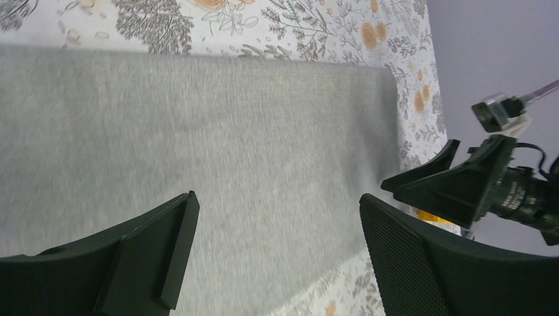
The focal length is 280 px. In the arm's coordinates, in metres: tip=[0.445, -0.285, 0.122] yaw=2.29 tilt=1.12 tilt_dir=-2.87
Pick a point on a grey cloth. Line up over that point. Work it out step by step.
Grey cloth: pixel (132, 128)
Spot straight below the gripper: (189, 191)
Gap right in the image ≈ -0.044 m
Gap up in the image ≈ 0.047 m
Image right, in the arm's axes = (cos(yaw), sin(yaw)) = (cos(2.29), sin(2.29)) = (-0.659, 0.752)
Image up, in the arm's axes = (-sin(yaw), cos(yaw)) = (-0.752, -0.659)
Move = gap right × image right + gap up × image up = -0.044 × (-0.659, 0.752) + 0.047 × (-0.752, -0.659) = (-0.006, -0.064) m
Target = tip + move = (0.445, -0.285) + (-0.006, -0.064) = (0.439, -0.349) m
Distance to move = √((-0.006)² + (-0.064)²) = 0.064 m
Lined up before the move (within 0.02 m)? 0.064 ≥ 0.02, so no
